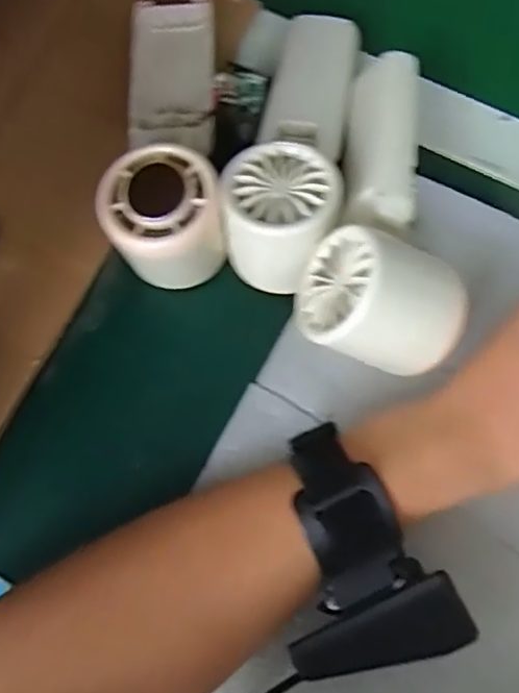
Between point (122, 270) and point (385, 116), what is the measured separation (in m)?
0.155

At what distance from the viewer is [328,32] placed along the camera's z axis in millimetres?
353

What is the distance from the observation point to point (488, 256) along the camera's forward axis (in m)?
0.321

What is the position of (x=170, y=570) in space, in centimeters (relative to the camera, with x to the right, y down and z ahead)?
(-3.4, 8.7, 25.6)

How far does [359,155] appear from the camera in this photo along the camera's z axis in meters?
0.316

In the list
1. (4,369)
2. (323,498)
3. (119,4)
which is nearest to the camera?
(323,498)

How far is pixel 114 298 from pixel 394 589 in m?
0.193

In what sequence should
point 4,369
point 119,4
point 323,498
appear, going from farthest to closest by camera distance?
point 119,4, point 4,369, point 323,498

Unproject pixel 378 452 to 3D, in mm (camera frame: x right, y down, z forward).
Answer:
(48, 42, 259)

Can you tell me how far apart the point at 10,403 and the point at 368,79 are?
0.249m

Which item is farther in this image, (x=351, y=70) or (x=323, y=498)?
(x=351, y=70)

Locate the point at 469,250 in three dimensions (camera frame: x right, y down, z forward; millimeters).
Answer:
(107, -49, 323)

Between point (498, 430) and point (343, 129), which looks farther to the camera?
point (343, 129)

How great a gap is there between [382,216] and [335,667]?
190 mm

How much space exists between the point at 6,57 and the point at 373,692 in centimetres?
37.3

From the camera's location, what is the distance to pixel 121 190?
294mm

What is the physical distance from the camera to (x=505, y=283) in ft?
1.033

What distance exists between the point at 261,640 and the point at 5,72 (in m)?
0.318

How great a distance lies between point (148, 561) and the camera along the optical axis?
0.261 m

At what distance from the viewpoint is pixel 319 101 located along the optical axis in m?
0.338

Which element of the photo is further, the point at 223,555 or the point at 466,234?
the point at 466,234

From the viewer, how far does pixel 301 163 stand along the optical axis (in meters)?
0.294

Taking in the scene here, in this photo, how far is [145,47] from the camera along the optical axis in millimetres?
344
